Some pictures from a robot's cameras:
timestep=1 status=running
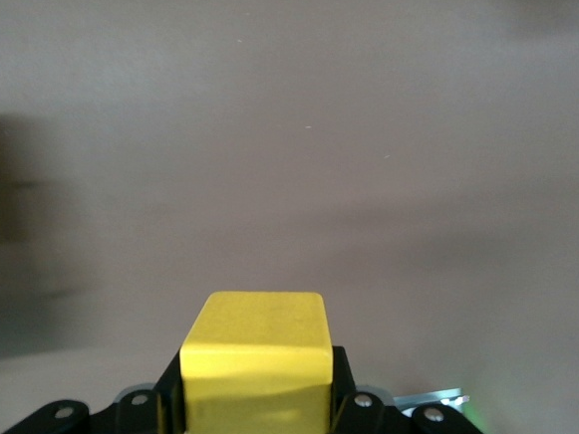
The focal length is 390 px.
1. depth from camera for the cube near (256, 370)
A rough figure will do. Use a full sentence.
In this image, the depth of the cube near (256, 370) is roughly 127 mm.
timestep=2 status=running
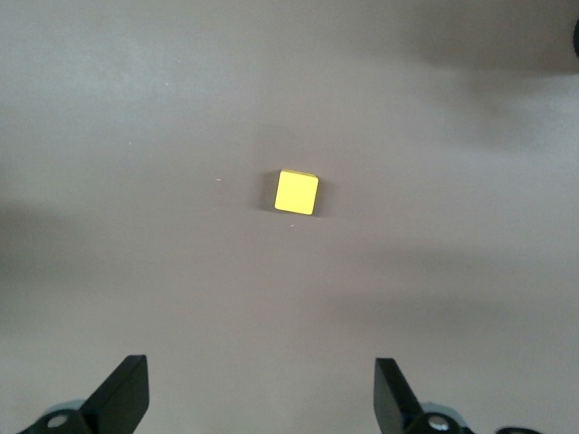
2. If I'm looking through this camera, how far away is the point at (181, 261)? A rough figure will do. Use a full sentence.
The image puts the point at (181, 261) at a depth of 568 mm.
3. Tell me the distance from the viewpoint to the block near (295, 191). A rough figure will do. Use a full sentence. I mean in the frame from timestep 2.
From the look of it, the block near (295, 191) is 503 mm from the camera.
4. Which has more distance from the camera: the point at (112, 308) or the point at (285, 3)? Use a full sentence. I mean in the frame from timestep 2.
Ranking the point at (285, 3) and the point at (112, 308) by depth, the farther comes out as the point at (112, 308).
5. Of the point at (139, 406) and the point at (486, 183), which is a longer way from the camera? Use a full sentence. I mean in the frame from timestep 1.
Comparing the point at (486, 183) and the point at (139, 406), the more distant object is the point at (486, 183).
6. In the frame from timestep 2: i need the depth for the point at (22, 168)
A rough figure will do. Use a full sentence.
From the lens, the point at (22, 168) is about 543 mm away.
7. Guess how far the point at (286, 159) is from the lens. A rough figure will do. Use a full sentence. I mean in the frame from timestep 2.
Seen from the camera, the point at (286, 159) lies at a depth of 542 mm.
